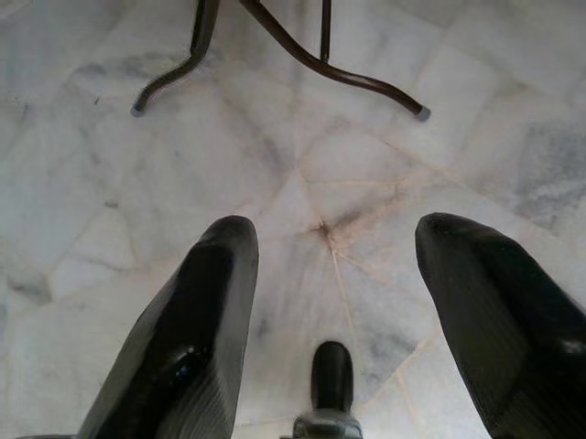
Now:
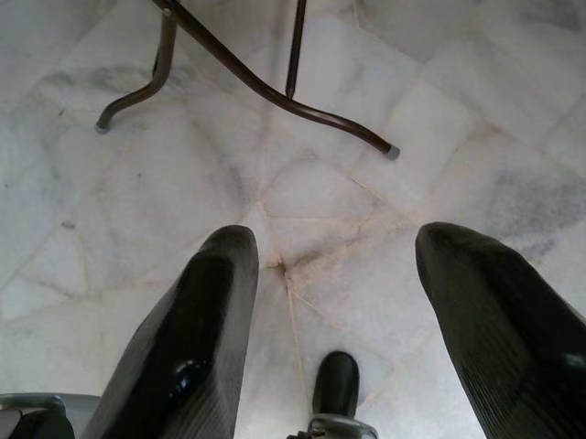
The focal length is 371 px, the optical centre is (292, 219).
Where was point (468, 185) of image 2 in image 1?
[499, 139]
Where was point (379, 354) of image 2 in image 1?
[426, 304]
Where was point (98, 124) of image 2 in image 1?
[135, 107]
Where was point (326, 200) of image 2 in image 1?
[361, 163]
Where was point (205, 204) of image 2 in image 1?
[243, 175]
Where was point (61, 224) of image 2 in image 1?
[105, 204]
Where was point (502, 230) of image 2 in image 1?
[536, 179]
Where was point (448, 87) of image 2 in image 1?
[471, 50]
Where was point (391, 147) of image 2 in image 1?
[422, 108]
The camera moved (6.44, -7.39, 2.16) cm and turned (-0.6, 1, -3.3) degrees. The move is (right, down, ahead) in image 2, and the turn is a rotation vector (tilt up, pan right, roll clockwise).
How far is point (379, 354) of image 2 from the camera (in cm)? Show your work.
In image 1: (426, 304)
Lens distortion: small
Without the rotation = (426, 304) rotated by (0.6, -1, 3.3) degrees = (413, 307)
Shift in y = 307 − 354 = -47 px
Pixels from centre = 307 − 219 = 88 px
Depth = (focal length × move down − pixels from centre × move ahead) / shift = (371 × (-7.39) − 88 × 2.16) / (-47) = (-2741.69 − 190.08) / (-47) = -2931.77 / (-47) = 62.4 cm
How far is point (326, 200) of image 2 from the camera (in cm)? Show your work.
In image 1: (361, 163)
Lens distortion: small
Without the rotation = (361, 163) rotated by (0.6, -1, 3.3) degrees = (358, 163)
Shift in y = 163 − 200 = -37 px
Pixels from centre = 163 − 219 = -56 px
Depth = (focal length × move down − pixels from centre × move ahead) / shift = (371 × (-7.39) − (-56) × 2.16) / (-37) = (-2741.69 − (-120.96)) / (-37) = -2620.73 / (-37) = 70.8 cm
